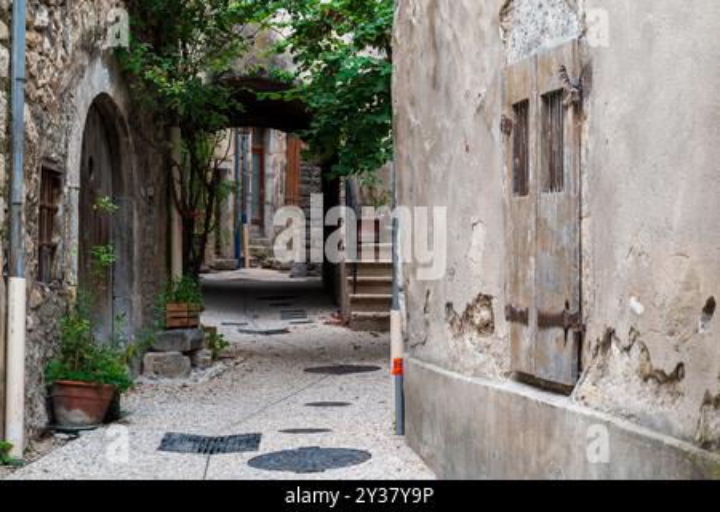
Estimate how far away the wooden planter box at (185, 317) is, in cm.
985.2
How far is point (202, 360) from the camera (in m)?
10.008
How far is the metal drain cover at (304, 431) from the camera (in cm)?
677.7
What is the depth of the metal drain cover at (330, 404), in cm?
796.9
